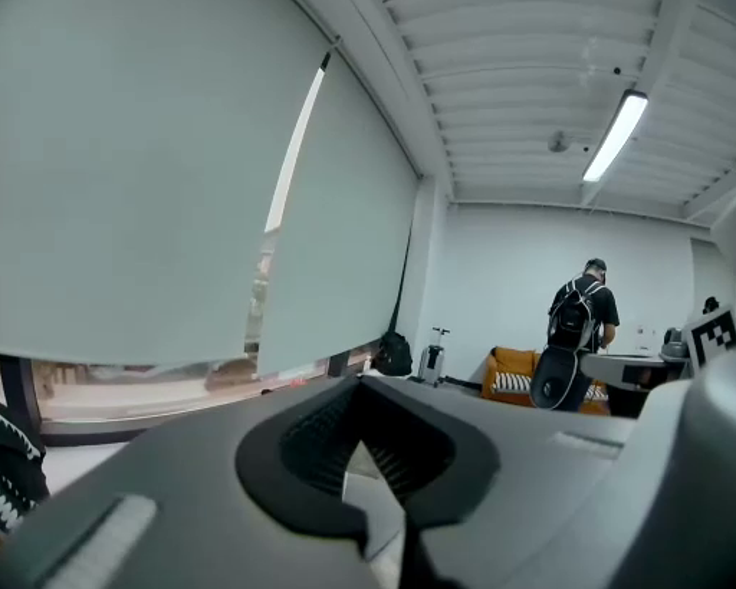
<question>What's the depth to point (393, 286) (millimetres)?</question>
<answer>2131 mm</answer>
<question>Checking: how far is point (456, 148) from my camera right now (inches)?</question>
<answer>83.6 in</answer>
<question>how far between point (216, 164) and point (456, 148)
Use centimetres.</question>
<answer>256.4 cm</answer>
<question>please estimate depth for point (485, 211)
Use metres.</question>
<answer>2.968 m</answer>
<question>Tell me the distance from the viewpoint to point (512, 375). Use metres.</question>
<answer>2.371 m</answer>
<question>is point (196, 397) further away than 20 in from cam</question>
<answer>yes</answer>
